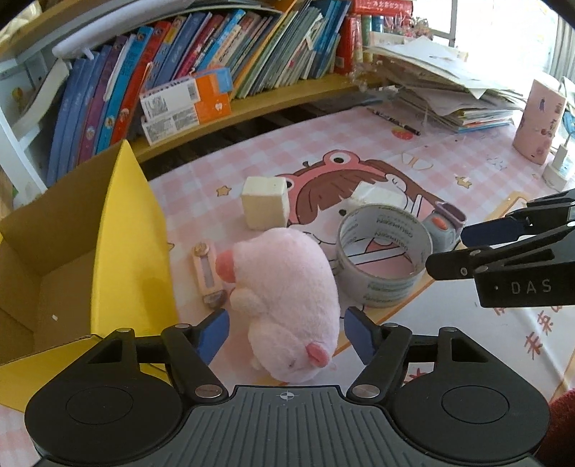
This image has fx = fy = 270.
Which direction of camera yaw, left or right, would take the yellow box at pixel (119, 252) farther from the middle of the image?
Right
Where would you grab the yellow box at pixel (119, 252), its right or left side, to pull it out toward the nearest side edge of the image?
Left
